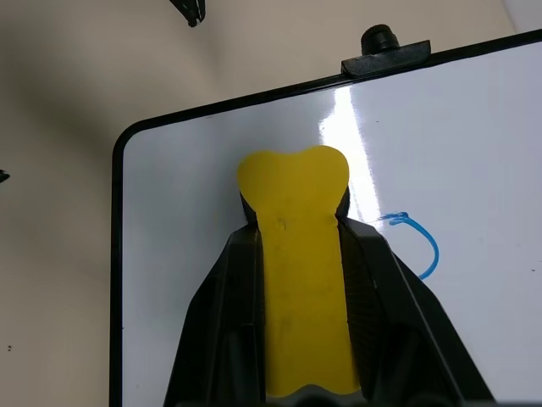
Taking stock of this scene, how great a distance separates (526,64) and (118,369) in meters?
0.18

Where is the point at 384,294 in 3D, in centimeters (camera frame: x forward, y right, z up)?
(6.5, 2.3, -1.8)

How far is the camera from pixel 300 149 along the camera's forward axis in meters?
0.12

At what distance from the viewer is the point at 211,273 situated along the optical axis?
0.252 ft

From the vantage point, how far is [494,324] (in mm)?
100

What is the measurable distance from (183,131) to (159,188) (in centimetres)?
2.4

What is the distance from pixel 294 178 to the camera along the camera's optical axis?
95mm

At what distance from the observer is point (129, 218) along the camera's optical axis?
4.92 inches

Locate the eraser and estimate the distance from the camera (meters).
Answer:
(295, 254), 0.088 meters

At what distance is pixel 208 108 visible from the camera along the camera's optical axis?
0.13 m

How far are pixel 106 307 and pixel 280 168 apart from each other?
0.08 meters

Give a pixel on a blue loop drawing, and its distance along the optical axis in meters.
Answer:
[418,242], 0.110 meters

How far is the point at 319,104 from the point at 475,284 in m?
0.08

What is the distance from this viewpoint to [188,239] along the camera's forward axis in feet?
0.40

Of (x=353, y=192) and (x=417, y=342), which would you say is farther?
(x=353, y=192)

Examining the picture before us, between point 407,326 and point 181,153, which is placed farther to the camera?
point 181,153

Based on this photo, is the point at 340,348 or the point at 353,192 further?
the point at 353,192

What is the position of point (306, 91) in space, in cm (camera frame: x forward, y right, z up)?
(12.8, 1.5, 4.3)

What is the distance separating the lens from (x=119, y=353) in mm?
113
